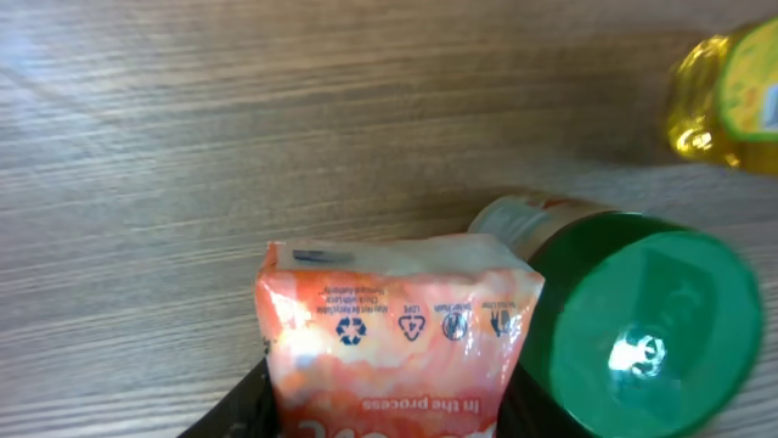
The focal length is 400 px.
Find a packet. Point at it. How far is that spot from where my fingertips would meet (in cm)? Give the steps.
Where the fingertips would meet: pixel (385, 359), depth ≈ 9.5 cm
Packet: pixel (393, 316), depth ≈ 6.3 cm
Forward = object depth - fingertip depth = 6.3 - 9.5 = -3.2 cm
Right of the fingertips ≈ 0.2 cm
Down from the fingertips ≈ -1.8 cm
Distance = √(forward² + right² + down²) = √((-3.2)² + 0.2² + (-1.8)²) = 3.7 cm
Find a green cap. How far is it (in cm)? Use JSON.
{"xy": [641, 348], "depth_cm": 10.8}
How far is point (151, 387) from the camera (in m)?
0.180
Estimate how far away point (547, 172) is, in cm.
18.3
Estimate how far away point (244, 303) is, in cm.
17.8
